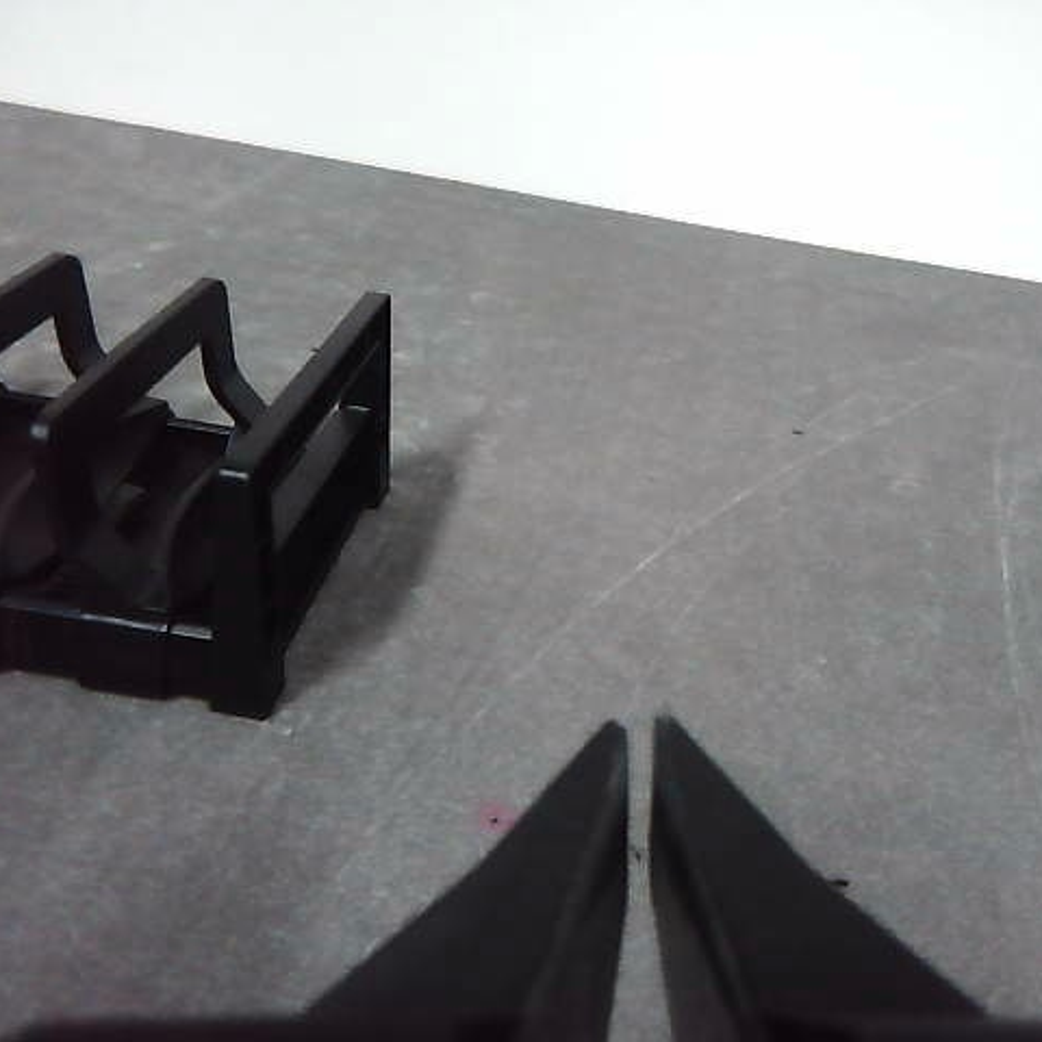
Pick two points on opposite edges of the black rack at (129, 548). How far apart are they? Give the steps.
Actual size: about 11.1 cm
Edges: (121, 688), (168, 307)
Size in pixels = sqrt((168 - 121)^2 + (688 - 307)^2) = 384 px
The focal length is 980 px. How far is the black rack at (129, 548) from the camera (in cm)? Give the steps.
Distance = focal length * actual size / size in pixels = 980 * 11.1 / 384 = 28.3 cm
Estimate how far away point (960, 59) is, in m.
0.625
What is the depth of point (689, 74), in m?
0.646
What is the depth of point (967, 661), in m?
0.336
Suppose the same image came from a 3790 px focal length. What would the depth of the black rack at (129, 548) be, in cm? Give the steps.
Distance = focal length * actual size / size in pixels = 3790 * 11.1 / 384 = 109.6 cm
